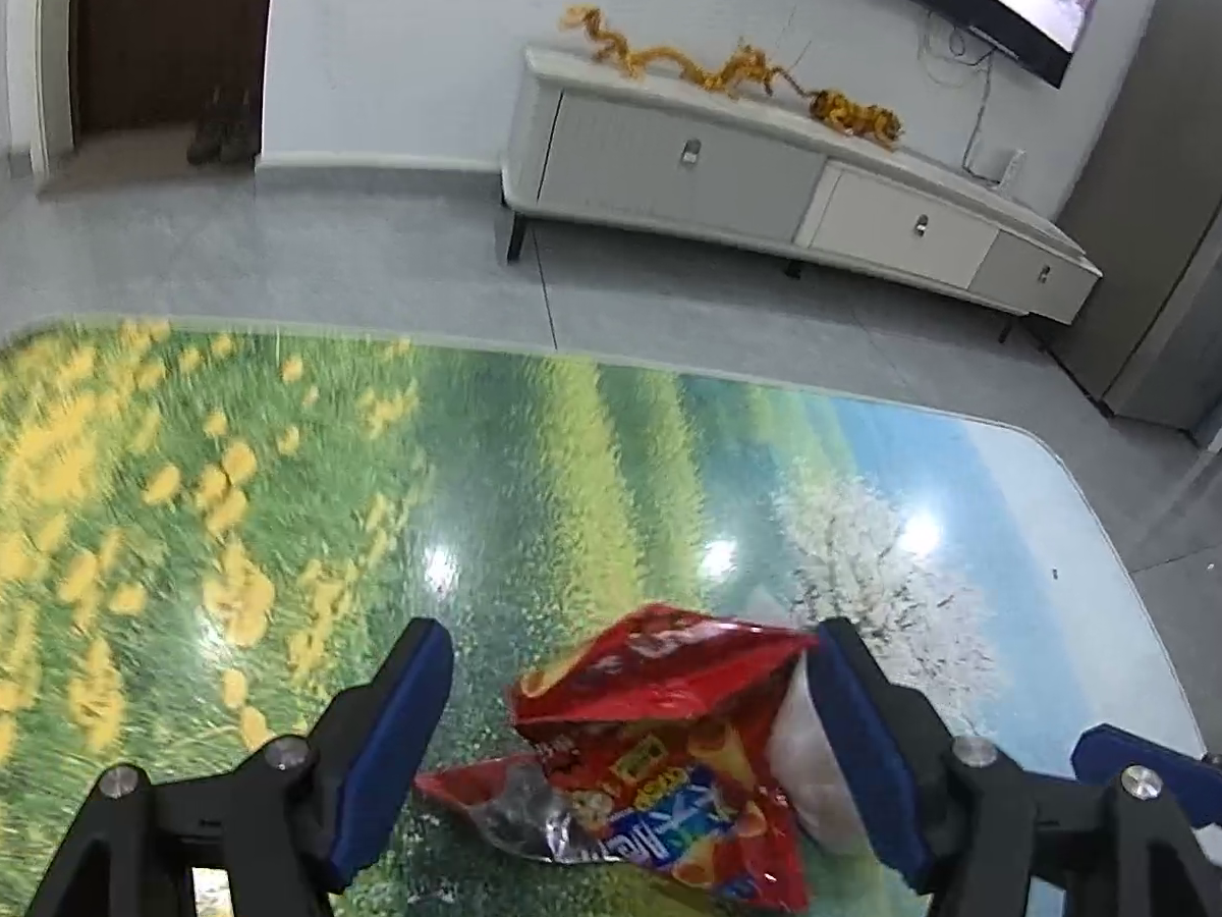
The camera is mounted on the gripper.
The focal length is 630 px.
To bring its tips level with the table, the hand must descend 4.2 centimeters.
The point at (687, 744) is 3.6 centimeters above the table.
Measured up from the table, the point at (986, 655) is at 0.0 centimeters.
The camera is 15.6 centimeters above the table.
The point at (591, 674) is 4.3 centimeters above the table.
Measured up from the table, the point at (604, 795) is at 2.1 centimeters.
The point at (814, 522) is 0.0 centimeters above the table.
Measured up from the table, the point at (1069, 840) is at 9.8 centimeters.
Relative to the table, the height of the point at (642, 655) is 5.0 centimeters.
